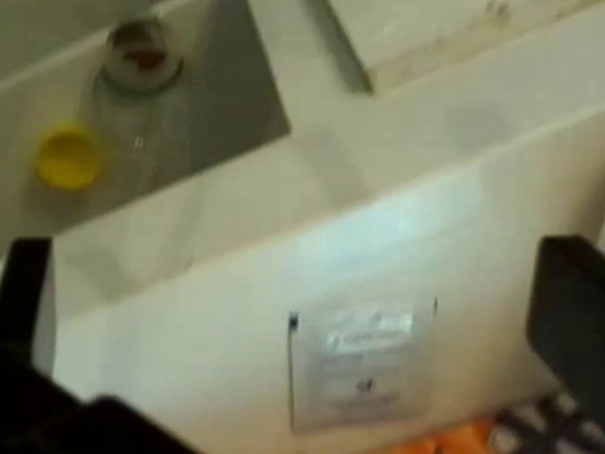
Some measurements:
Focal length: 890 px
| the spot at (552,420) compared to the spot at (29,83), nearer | the spot at (552,420) |
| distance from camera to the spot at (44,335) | 13.6 cm |
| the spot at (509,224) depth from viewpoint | 37.4 cm |
